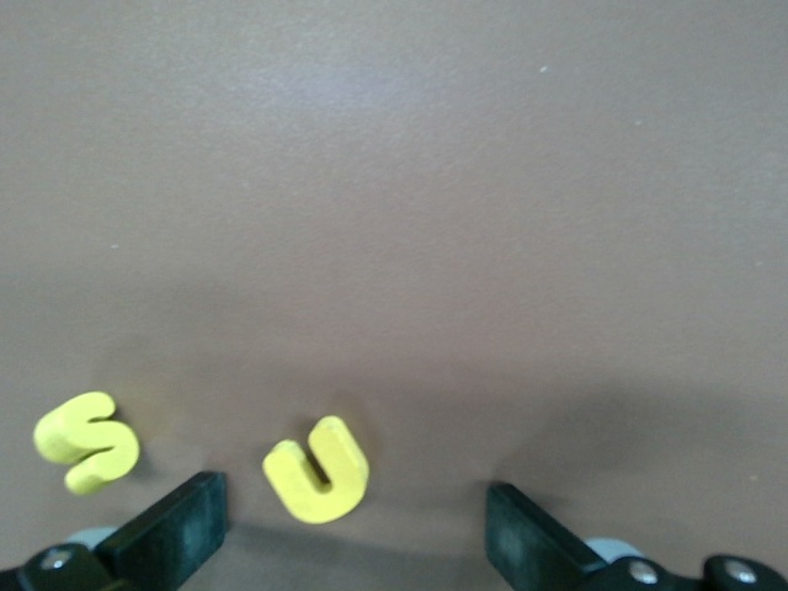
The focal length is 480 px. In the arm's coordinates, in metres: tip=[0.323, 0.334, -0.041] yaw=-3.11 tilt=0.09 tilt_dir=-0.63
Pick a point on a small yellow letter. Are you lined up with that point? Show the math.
Small yellow letter: at (75, 434)
Where the gripper would land: (365, 470)
Offset right in the image ≈ -0.070 m
Offset up in the image ≈ 0.028 m
Image right, in the arm's axes = (cos(yaw), sin(yaw)) = (cos(-3.11), sin(-3.11)) = (-1.000, -0.032)
Image up, in the arm's axes = (-sin(yaw), cos(yaw)) = (0.032, -1.000)
Move = offset right × image right + offset up × image up = -0.070 × (-1.000, -0.032) + 0.028 × (0.032, -1.000) = (0.071, -0.026) m
New position = tip + move = (0.323, 0.334) + (0.071, -0.026) = (0.394, 0.308) m
Length of the move = √(0.071² + (-0.026)²) = 0.076 m
Lined up (within 0.02 m)? 0.076 ≥ 0.02, so no
